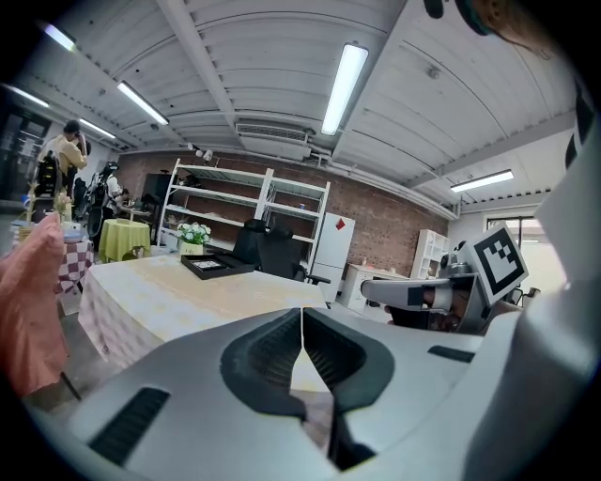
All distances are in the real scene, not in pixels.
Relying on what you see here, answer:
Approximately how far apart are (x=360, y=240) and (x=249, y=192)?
2.535m

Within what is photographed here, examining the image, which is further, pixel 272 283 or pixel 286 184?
pixel 286 184

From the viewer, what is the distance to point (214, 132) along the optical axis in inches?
96.06

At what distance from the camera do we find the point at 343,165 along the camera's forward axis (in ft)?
7.821

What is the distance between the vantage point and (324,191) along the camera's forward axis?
2176 millimetres

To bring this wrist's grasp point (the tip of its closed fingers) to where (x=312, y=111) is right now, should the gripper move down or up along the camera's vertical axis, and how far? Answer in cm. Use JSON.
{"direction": "up", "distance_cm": 197.1}

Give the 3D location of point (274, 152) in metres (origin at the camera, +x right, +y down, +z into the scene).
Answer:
(-0.509, -1.742, 2.553)

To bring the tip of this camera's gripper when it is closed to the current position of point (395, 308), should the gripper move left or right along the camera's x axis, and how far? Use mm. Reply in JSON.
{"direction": "right", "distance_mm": 111}

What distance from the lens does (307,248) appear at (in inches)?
107.08

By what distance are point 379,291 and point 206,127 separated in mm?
3871

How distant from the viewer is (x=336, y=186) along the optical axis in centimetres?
283.6

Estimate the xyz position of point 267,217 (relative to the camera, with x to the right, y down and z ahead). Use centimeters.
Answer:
(-63.5, -42.6, 266.8)

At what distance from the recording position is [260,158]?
108.13 inches

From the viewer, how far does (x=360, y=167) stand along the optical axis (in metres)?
2.844

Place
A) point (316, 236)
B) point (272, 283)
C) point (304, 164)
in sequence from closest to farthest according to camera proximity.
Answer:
point (272, 283), point (316, 236), point (304, 164)

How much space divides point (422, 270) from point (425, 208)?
158.8cm

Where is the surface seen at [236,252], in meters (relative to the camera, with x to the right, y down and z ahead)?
(-0.849, 0.169, 1.783)

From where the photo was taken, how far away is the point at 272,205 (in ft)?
7.122

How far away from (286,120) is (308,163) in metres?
0.929

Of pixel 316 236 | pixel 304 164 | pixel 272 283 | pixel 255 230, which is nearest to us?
pixel 272 283

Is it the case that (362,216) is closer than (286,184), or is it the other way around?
(286,184)

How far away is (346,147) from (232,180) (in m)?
2.347

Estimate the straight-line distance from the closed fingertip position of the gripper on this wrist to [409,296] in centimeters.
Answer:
10.9

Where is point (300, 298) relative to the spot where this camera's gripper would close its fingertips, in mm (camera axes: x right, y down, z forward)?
(-8, 187, 444)

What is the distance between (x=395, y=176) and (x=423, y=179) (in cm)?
63.6

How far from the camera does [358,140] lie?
6.698 ft
